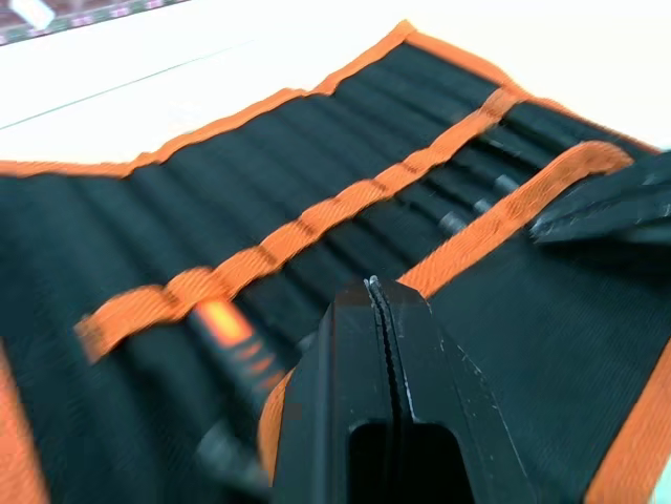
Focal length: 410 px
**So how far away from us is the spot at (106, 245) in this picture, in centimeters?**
Approx. 12.7 centimeters.

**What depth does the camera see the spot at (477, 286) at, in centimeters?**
Approx. 11.8 centimeters.

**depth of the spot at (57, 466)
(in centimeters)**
Approx. 8.7 centimeters.

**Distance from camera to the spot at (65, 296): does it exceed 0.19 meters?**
No.

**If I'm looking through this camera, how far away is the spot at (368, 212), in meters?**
Approx. 0.140 meters.

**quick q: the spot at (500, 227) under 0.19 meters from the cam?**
Yes.

